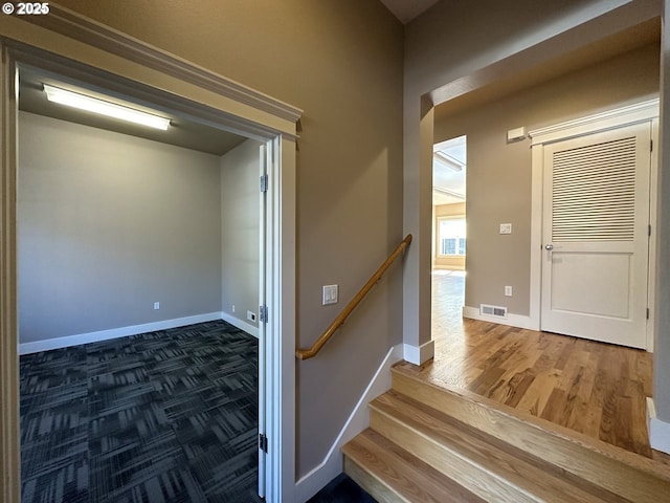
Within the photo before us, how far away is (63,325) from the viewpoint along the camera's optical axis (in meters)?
3.48

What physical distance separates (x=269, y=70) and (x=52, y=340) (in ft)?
14.7

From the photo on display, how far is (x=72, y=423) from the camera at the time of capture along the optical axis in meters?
2.03

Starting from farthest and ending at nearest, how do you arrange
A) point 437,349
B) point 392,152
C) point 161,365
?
1. point 161,365
2. point 437,349
3. point 392,152

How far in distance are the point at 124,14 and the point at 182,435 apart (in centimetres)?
250

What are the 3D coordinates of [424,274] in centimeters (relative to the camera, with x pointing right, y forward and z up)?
(73, 212, -18)

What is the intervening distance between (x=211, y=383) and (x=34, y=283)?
283 centimetres

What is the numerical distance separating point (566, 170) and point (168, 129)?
16.7ft

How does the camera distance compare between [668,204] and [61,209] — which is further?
[61,209]

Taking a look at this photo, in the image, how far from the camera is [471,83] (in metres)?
1.85

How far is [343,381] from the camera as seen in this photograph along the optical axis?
5.66 feet

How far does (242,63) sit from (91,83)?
61 cm

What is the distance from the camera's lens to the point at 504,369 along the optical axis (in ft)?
6.66

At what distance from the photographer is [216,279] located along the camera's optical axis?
4801mm

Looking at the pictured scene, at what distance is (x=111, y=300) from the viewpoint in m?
3.83

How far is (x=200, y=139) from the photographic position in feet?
13.4

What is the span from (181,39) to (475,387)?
2493 millimetres

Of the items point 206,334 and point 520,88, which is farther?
point 206,334

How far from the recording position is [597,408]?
5.06 feet

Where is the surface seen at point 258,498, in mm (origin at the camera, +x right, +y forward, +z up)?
(-448, 1504, -1434)

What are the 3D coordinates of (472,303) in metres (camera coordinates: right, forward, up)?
(1.88, 3.53, -0.71)

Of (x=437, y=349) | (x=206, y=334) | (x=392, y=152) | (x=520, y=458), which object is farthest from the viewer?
(x=206, y=334)

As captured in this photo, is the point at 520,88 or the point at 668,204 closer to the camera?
the point at 668,204
